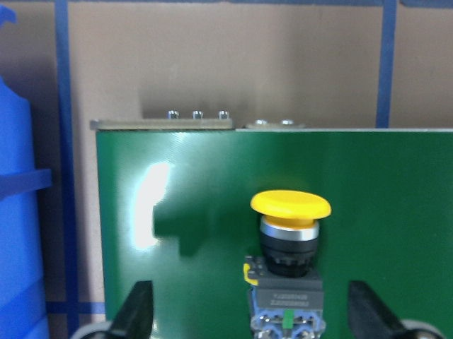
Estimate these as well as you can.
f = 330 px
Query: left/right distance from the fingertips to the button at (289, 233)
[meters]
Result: 0.020 meters right.
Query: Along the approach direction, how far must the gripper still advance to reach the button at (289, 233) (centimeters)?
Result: 1.5 centimeters.
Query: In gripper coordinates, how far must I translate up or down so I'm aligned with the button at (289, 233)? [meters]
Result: 0.023 meters up.
